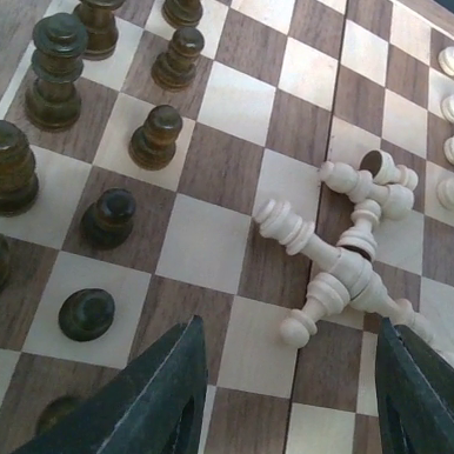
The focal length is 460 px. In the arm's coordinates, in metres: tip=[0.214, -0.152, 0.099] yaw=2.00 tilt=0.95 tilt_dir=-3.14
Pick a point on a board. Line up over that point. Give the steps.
Board: at (318, 71)
Spot straight below the gripper: (189, 359)
Offset right in the image ≈ 0.050 m
Offset up in the image ≈ 0.128 m
Image right, in the arm's axes = (cos(yaw), sin(yaw)) = (cos(2.00), sin(2.00)) = (-0.416, 0.909)
Image up, in the arm's axes = (-sin(yaw), cos(yaw)) = (-0.909, -0.416)
Move = offset right · image right + offset up · image up = 0.050 · (-0.416, 0.909) + 0.128 · (-0.909, -0.416) = (-0.137, -0.008) m
Target = tip + move = (0.214, -0.152) + (-0.137, -0.008) = (0.077, -0.160) m
Length of the move = √((-0.137)² + (-0.008)²) = 0.137 m
Lined up to begin with (within 0.02 m)? 0.137 ≥ 0.02, so no
